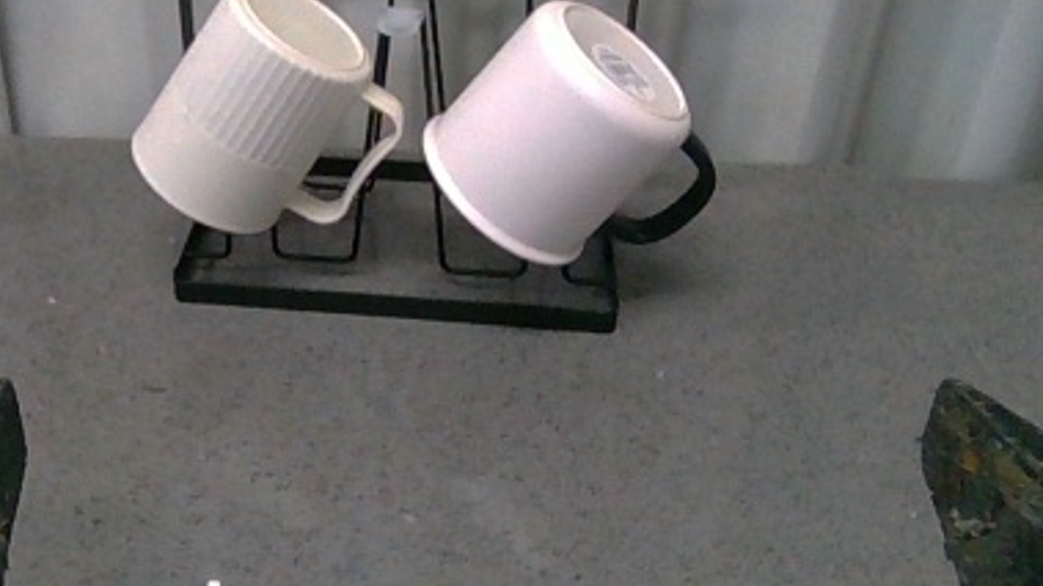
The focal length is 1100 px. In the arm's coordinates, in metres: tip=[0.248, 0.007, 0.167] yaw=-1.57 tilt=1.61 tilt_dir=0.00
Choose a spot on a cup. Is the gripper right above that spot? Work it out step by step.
Cup: pixel (260, 94)
Going straight down, the gripper lands: below the image
Offset right in the image ≈ -0.057 m
Offset up in the image ≈ 0.357 m
Image right, in the arm's axes = (cos(yaw), sin(yaw)) = (cos(-1.57), sin(-1.57)) = (0.001, -1.000)
Image up, in the arm's axes = (-sin(yaw), cos(yaw)) = (1.000, 0.001)
Move = offset right · image right + offset up · image up = -0.057 · (0.001, -1.000) + 0.357 · (1.000, 0.001) = (0.357, 0.057) m
Goal = tip + move = (0.248, 0.007) + (0.357, 0.057) = (0.605, 0.064) m
Length of the move = √(0.357² + 0.057²) = 0.362 m
Lined up (within 0.02 m)? 0.362 ≥ 0.02, so no
